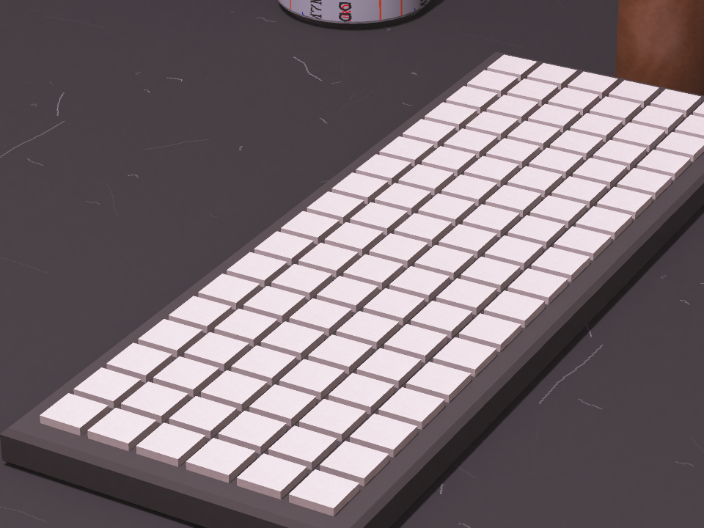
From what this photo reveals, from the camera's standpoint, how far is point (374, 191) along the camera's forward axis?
92.6cm

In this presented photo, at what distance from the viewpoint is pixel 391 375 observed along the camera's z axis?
80.4cm

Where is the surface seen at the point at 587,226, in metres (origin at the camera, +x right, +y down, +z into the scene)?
(0.088, -0.014, 0.899)

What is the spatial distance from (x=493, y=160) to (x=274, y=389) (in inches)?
7.56

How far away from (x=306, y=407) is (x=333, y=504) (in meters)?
0.06

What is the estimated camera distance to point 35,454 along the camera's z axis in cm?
77.8

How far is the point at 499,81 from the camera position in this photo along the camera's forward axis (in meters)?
1.02

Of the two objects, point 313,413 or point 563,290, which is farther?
point 563,290

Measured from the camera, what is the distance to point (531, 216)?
2.972ft

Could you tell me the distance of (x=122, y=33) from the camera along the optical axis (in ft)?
3.64

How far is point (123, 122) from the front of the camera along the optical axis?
1023 mm

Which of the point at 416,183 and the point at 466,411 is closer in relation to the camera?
the point at 466,411

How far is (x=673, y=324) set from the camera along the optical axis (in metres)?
0.87

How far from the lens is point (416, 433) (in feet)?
2.55

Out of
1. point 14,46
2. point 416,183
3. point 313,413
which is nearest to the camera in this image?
point 313,413

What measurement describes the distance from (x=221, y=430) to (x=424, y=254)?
0.14 m

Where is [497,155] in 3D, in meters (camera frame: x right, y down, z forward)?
(0.058, -0.043, 0.953)

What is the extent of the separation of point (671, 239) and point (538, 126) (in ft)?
0.28

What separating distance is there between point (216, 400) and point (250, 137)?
237mm

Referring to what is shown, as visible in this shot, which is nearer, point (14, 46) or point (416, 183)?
point (416, 183)

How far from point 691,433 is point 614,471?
3.6 centimetres

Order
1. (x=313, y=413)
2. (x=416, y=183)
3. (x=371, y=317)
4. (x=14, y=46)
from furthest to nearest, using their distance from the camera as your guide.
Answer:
1. (x=14, y=46)
2. (x=416, y=183)
3. (x=371, y=317)
4. (x=313, y=413)

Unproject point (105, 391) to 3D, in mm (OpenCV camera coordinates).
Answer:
(-82, 42, 796)
